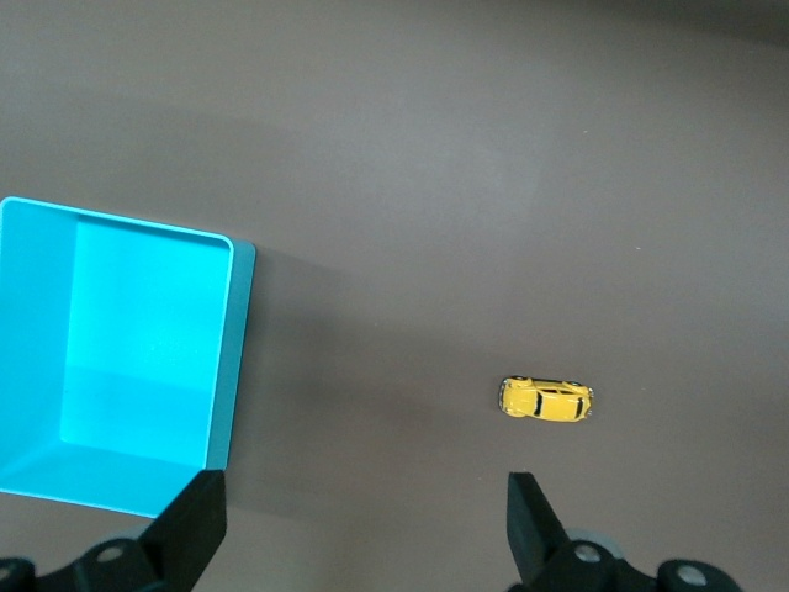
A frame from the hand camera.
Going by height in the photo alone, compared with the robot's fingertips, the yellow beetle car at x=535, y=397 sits higher.
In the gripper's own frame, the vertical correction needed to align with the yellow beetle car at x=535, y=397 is 8.6 cm down.
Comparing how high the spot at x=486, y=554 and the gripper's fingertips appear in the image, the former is lower.
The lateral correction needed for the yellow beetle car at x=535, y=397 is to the right.
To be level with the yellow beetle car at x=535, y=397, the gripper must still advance 39.2 cm.
